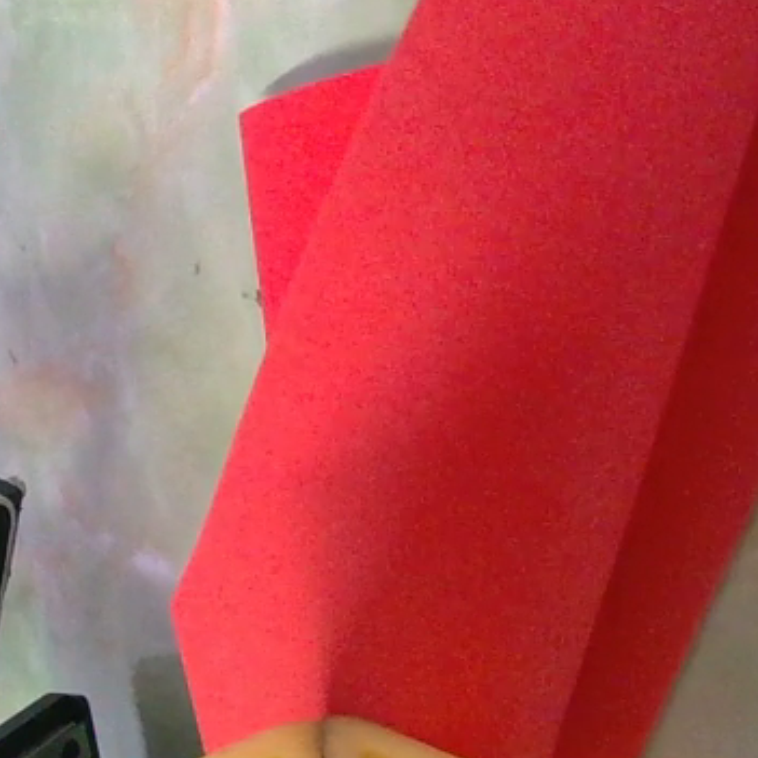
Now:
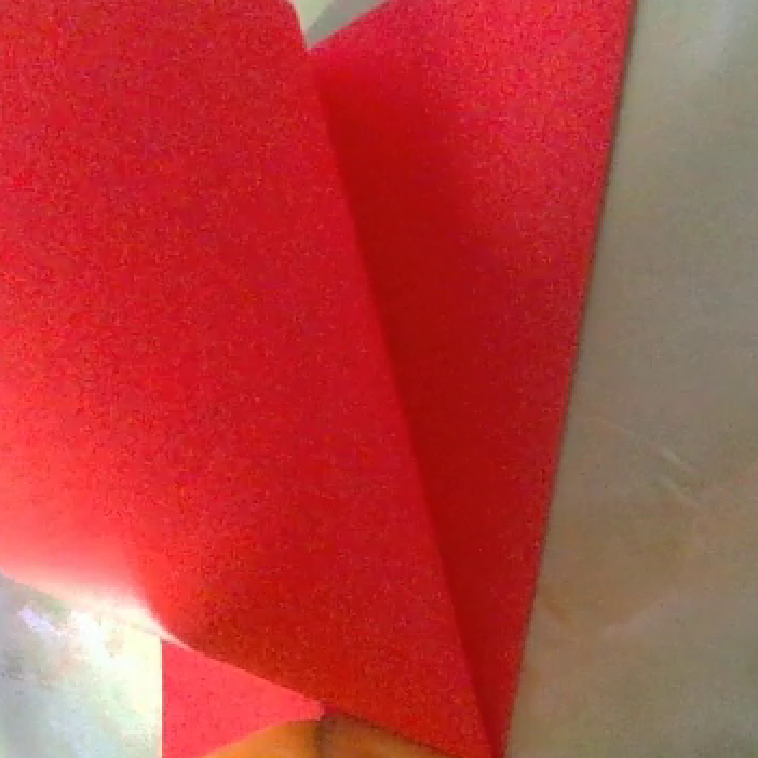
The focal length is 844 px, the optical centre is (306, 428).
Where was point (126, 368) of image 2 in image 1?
moved
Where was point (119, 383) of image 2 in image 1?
moved
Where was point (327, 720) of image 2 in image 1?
on the gripper
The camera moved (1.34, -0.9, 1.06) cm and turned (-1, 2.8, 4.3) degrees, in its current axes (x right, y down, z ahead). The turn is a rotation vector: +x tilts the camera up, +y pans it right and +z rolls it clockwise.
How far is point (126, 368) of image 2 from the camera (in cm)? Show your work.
Same point in image 1: it moved, so can't triangulate
Estimated depth ≈ 6.4 cm
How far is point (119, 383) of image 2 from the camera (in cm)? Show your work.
Same point in image 1: it moved, so can't triangulate
Estimated depth ≈ 6.4 cm
